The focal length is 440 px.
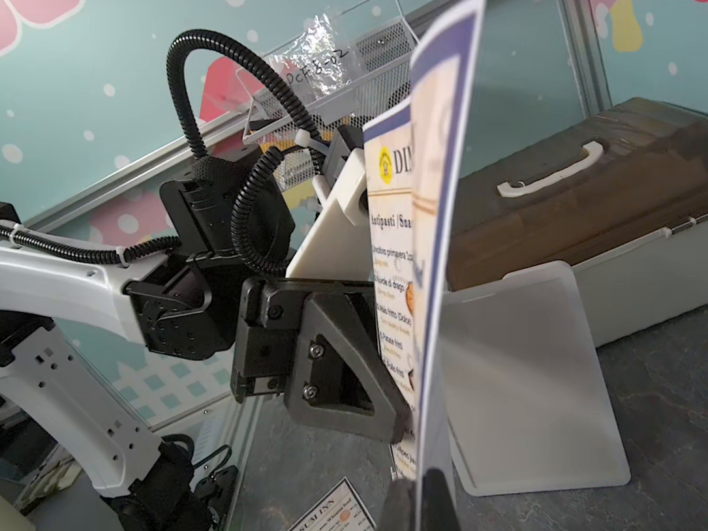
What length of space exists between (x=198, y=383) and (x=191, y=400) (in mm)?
41

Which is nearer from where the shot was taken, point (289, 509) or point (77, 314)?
point (77, 314)

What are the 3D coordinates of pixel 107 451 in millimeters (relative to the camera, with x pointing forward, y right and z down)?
(518, -261, 188)

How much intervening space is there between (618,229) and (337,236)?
14.85 inches

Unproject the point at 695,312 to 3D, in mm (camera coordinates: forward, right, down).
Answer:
(493, 428, 55)

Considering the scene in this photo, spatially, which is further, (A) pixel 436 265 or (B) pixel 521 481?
(B) pixel 521 481

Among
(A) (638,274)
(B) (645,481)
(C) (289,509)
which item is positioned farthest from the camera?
(C) (289,509)

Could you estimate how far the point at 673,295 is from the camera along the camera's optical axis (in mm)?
478

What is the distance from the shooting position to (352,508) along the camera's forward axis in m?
0.541

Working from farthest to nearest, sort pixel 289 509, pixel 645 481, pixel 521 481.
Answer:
1. pixel 289 509
2. pixel 521 481
3. pixel 645 481

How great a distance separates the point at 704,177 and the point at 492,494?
0.392 metres

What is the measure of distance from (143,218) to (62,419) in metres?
0.367

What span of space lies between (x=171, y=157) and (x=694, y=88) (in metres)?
0.721

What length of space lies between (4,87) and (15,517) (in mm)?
661

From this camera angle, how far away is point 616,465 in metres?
0.386

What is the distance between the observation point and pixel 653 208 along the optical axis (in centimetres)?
44.4

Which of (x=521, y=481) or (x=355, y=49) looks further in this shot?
(x=355, y=49)

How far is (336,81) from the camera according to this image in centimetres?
60.7

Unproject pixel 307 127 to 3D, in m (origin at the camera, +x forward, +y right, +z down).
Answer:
(0.258, -0.025, -0.074)

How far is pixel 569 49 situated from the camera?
65.3 cm

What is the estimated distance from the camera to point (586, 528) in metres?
0.382

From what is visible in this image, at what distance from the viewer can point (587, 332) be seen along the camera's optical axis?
0.351 metres

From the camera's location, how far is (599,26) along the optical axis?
0.610 metres
